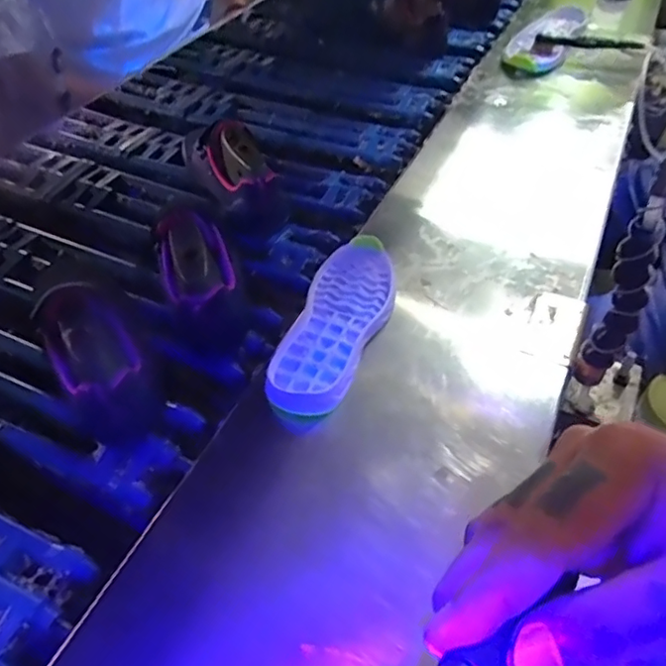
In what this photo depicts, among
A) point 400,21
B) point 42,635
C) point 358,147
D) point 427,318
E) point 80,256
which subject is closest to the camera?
point 42,635

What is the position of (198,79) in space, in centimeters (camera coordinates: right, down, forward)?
(-22.9, -43.1, 98.3)

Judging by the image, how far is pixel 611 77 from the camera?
0.95 m

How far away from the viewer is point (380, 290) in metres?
0.56

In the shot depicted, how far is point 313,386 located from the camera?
471mm

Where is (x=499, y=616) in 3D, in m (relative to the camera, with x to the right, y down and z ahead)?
(0.048, 0.083, 0.168)

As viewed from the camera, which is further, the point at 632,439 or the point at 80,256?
the point at 80,256

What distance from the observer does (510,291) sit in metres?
0.56

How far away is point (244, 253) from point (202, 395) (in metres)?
0.20

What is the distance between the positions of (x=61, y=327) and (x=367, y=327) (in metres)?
0.25

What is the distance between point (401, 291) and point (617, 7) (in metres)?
1.06

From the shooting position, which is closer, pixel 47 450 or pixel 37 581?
pixel 37 581

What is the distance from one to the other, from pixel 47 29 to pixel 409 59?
1.922 ft

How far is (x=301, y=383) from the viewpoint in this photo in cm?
47.7

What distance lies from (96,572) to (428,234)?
44.4cm

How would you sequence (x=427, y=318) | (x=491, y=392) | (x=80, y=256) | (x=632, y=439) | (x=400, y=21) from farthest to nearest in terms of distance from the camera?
(x=400, y=21)
(x=80, y=256)
(x=427, y=318)
(x=491, y=392)
(x=632, y=439)

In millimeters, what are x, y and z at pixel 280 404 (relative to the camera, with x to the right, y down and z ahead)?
(-42, 58, 464)

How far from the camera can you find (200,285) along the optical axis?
50.2 centimetres

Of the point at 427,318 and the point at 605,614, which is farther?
the point at 427,318

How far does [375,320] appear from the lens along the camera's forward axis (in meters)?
0.53

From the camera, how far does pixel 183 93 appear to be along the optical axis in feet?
3.13

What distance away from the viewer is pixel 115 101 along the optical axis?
0.94 metres

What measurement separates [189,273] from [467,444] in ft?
0.91
